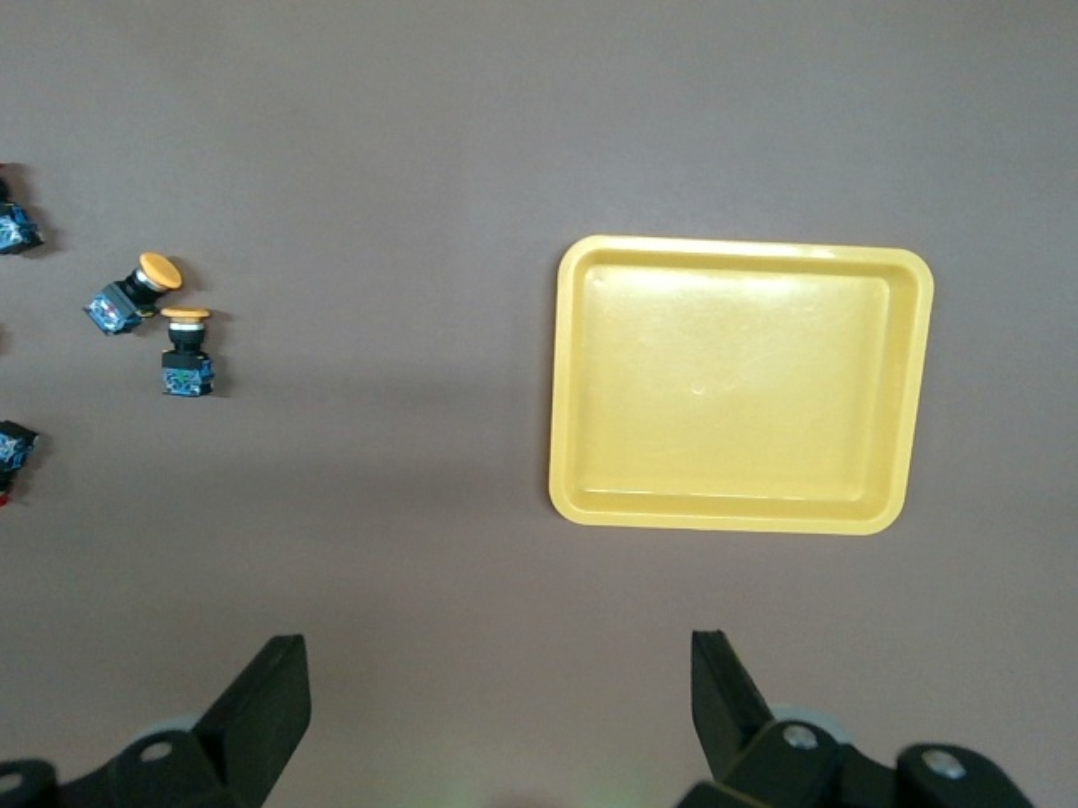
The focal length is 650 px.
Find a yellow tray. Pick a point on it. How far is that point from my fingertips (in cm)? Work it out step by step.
Where the fingertips would meet: pixel (500, 643), depth ≈ 16.4 cm
Yellow tray: pixel (741, 389), depth ≈ 61.0 cm
Forward = object depth - fingertip depth = 61.0 - 16.4 = 44.6 cm
Right of the fingertips ≈ 19.7 cm
Down from the fingertips ≈ -7.6 cm
Total distance = sqrt(forward^2 + right^2 + down^2) = sqrt(44.6^2 + 19.7^2 + (-7.6)^2) = 49.3 cm
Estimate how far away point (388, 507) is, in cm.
63.2
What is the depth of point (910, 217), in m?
0.58
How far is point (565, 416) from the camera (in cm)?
59.5
